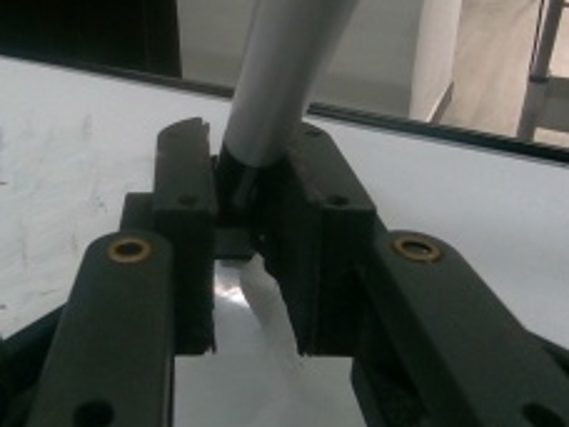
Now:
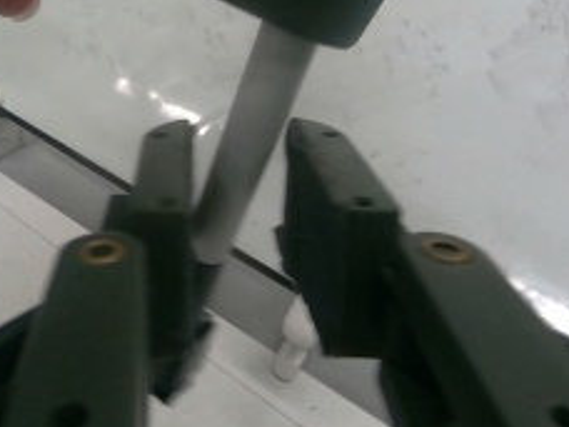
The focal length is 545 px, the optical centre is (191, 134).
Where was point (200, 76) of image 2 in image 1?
out of view
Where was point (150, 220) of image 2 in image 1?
on the gripper
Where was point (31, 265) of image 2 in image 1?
out of view
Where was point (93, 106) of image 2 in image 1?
out of view
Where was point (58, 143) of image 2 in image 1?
out of view
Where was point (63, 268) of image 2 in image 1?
on the gripper
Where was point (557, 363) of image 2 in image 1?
on the gripper
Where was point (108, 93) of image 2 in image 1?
out of view
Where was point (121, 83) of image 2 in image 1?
out of view
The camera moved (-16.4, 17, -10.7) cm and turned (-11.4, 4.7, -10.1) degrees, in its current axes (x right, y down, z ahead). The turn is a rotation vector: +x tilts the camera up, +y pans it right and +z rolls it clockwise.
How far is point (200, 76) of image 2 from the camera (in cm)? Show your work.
In image 1: out of view, so can't triangulate
Depth ~ 23.1 cm
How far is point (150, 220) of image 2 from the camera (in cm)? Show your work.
In image 1: it moves with the camera, so can't triangulate
Depth ~ 7.5 cm
